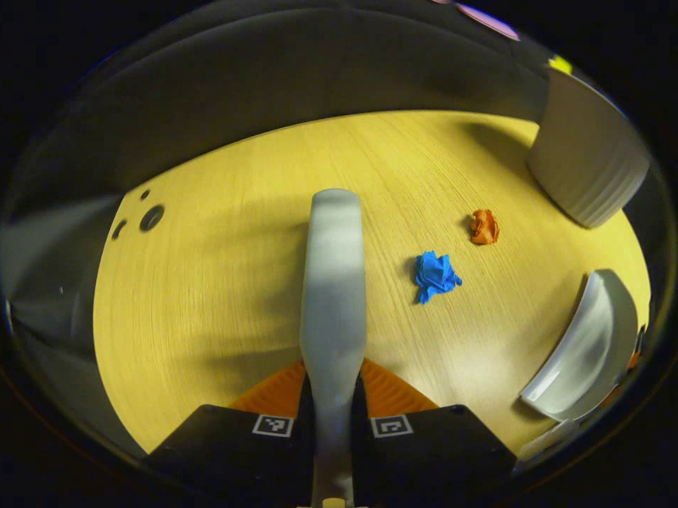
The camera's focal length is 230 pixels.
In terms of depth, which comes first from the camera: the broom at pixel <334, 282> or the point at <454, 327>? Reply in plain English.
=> Between the broom at pixel <334, 282> and the point at <454, 327>, the lens is nearest to the broom at pixel <334, 282>.
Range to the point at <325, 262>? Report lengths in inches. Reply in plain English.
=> The z-distance from the camera to the point at <325, 262> is 5.2 inches.
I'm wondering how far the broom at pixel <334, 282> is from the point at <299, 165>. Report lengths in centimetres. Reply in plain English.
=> From the point at <299, 165> to the broom at pixel <334, 282> it is 21.4 centimetres.
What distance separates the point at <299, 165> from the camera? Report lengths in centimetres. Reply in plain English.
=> The camera is separated from the point at <299, 165> by 27.2 centimetres.
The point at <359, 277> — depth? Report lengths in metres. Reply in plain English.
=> From the viewpoint of this photo, the point at <359, 277> is 0.134 metres away.
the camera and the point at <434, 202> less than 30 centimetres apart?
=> yes
